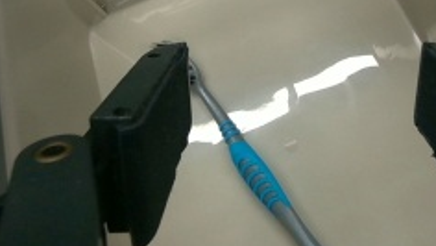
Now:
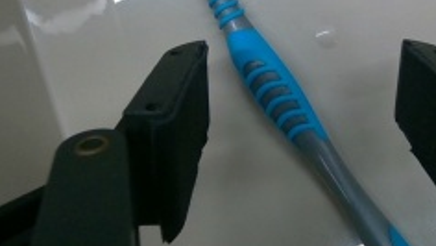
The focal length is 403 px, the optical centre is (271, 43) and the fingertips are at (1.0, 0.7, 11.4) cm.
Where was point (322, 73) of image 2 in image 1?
[290, 167]
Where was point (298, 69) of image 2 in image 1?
[274, 166]
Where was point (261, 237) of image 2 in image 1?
out of view
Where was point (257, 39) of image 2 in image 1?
[246, 146]
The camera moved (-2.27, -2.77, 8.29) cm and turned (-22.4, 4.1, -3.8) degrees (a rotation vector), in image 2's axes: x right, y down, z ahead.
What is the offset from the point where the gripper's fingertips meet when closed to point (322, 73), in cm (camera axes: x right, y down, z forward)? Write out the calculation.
In image 1: (290, 167)
Lens distortion: small
Without the rotation = (290, 167) rotated by (22.4, -4.1, 3.8) degrees = (258, 6)
Shift in y = 6 − 73 = -67 px
Pixels from centre = 6 − 43 = -37 px
Depth = (focal length × move down − pixels from centre × move ahead) / shift = (403 × (-2.77) − (-37) × 8.29) / (-67) = (-1116.31 − (-306.73)) / (-67) = -809.58 / (-67) = 12.1 cm
Right of the camera = (x − centre x) × depth / focal length = (322 − 271) × 12.1 / 403 = 1.5 cm
Down from the camera = (y − centre y) × depth / focal length = (73 − 43) × 12.1 / 403 = 0.9 cm
From the fingertips = (right, down, depth) − fingertips = (1.5, 0.9, 12.1) − (1.0, 0.7, 11.4) = (0.5, 0.2, 0.7) cm
Between the fingers? maybe
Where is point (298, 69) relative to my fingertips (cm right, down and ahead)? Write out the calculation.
In image 1: (274, 166)
Lens distortion: small
Without the rotation = (274, 166) rotated by (22.4, -4.1, 3.8) degrees = (243, 4)
Shift in y = 4 − 69 = -65 px
Pixels from centre = 4 − 43 = -39 px
Depth = (focal length × move down − pixels from centre × move ahead) / shift = (403 × (-2.77) − (-39) × 8.29) / (-65) = (-1116.31 − (-323.31)) / (-65) = -793 / (-65) = 12.2 cm
Right of the camera = (x − centre x) × depth / focal length = (298 − 271) × 12.2 / 403 = 0.8 cm
Down from the camera = (y − centre y) × depth / focal length = (69 − 43) × 12.2 / 403 = 0.8 cm
From the fingertips = (right, down, depth) − fingertips = (0.8, 0.8, 12.2) − (1.0, 0.7, 11.4) = (-0.2, 0.1, 0.8) cm
Between the fingers? maybe
